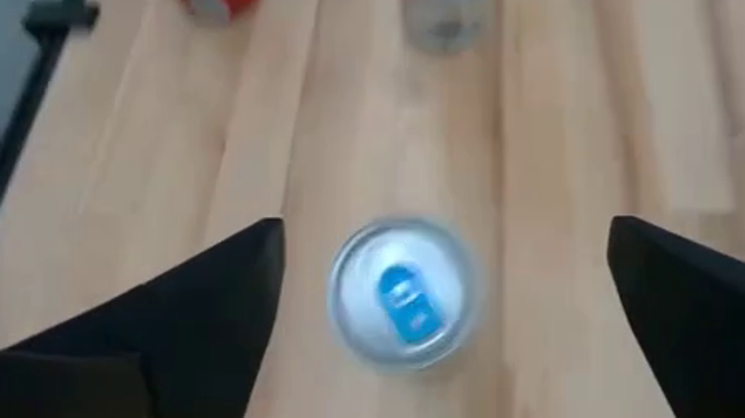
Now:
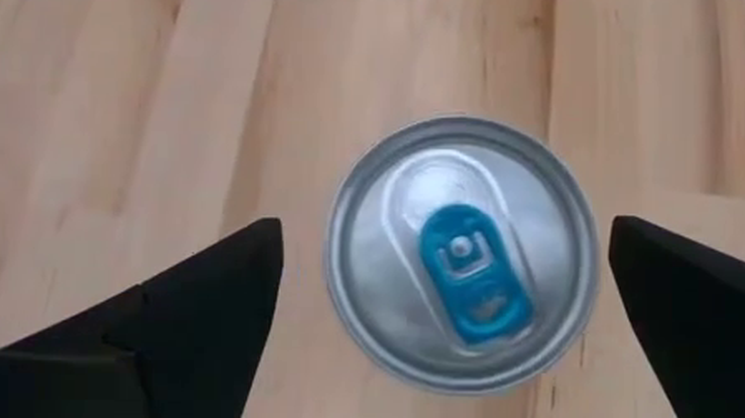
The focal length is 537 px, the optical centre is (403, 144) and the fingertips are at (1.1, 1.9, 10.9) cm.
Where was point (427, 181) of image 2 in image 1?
[384, 251]
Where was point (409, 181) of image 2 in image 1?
[373, 254]
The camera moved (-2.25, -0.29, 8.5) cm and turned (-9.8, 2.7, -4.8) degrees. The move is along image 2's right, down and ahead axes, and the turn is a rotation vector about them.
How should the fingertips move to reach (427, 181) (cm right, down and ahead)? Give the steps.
In image 1: (384, 251)
Lens distortion: small
With the camera's turn undone = (384, 251) rotated by (9.8, -2.7, 4.8) degrees = (354, 155)
Parallax in x = 354 - 427 = -73 px
Pixels from centre = 354 - 403 = -49 px
Depth = (focal length * move right - pixels from centre * move ahead) / parallax = (537 * (-2.25) - (-49) * 8.5) / (-73) = (-1208.25 - (-416.5)) / (-73) = -791.75 / (-73) = 10.8 cm
Right of the camera = (x - centre x) * depth / focal length = (427 - 403) * 10.8 / 537 = 0.5 cm
Down from the camera = (y - centre y) * depth / focal length = (181 - 144) * 10.8 / 537 = 0.7 cm
Offset = (right, down, depth) - fingertips = (0.5, 0.7, 10.8) - (1.1, 1.9, 10.9) = (-0.6, -1.2, -0.1) cm
Is that point where the fingertips would close? maybe
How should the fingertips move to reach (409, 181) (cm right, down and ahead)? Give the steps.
In image 1: (373, 254)
Lens distortion: small
With the camera's turn undone = (373, 254) rotated by (9.8, -2.7, 4.8) degrees = (343, 157)
Parallax in x = 343 - 409 = -66 px
Pixels from centre = 343 - 403 = -60 px
Depth = (focal length * move right - pixels from centre * move ahead) / parallax = (537 * (-2.25) - (-60) * 8.5) / (-66) = (-1208.25 - (-510)) / (-66) = -698.25 / (-66) = 10.6 cm
Right of the camera = (x - centre x) * depth / focal length = (409 - 403) * 10.6 / 537 = 0.1 cm
Down from the camera = (y - centre y) * depth / focal length = (181 - 144) * 10.6 / 537 = 0.7 cm
Offset = (right, down, depth) - fingertips = (0.1, 0.7, 10.6) - (1.1, 1.9, 10.9) = (-1.0, -1.2, -0.3) cm
Is that point where the fingertips would close? maybe
